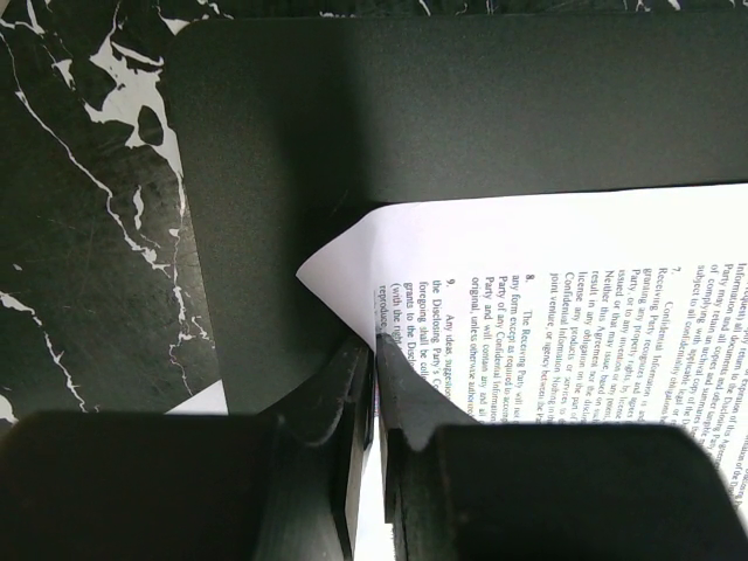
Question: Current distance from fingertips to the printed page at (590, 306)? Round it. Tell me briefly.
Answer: From the end effector fingertips to the printed page at (590, 306) it is 0.08 m.

